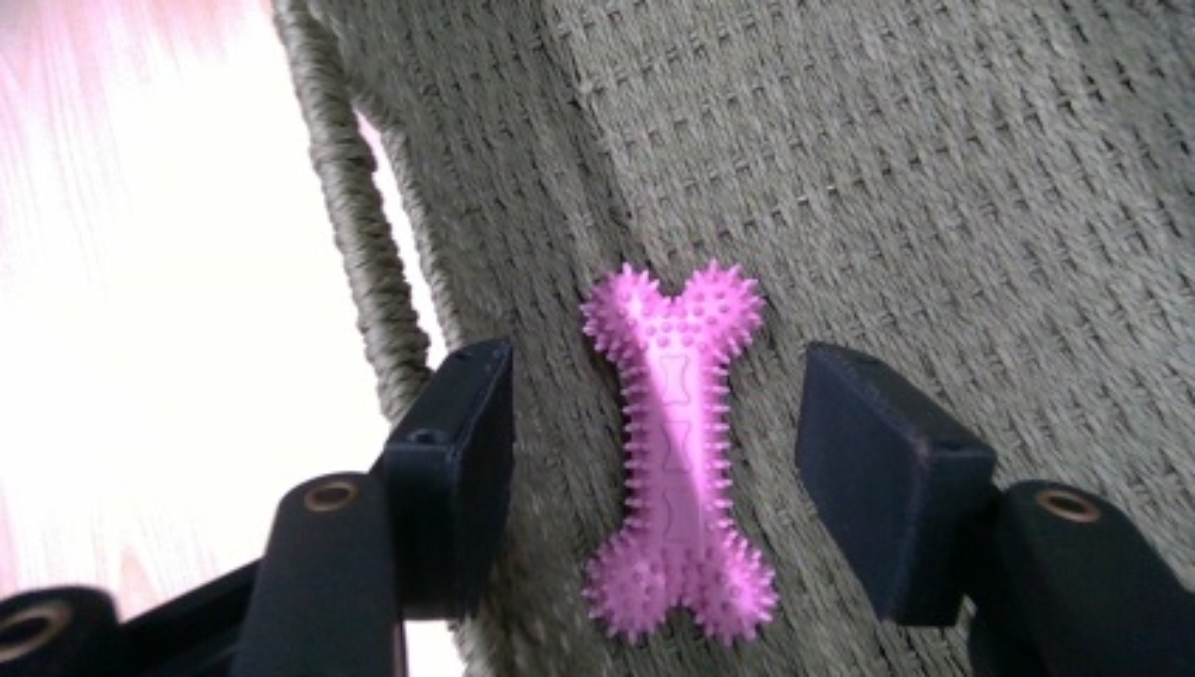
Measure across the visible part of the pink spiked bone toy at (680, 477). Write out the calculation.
Actual size ≈ 9.7 cm
Endpoints: (680, 291), (680, 607)
Size in pixels = 607 - 291 = 316 px
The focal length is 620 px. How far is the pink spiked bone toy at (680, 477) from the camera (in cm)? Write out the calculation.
Distance = focal length · actual size / size in pixels = 620 · 9.7 / 316 = 19.0 cm
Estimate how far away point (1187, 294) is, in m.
0.202
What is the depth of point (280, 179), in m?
0.258
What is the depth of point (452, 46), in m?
0.250
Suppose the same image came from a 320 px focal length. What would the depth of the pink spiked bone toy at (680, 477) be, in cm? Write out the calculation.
Distance = focal length · actual size / size in pixels = 320 · 9.7 / 316 = 9.8 cm
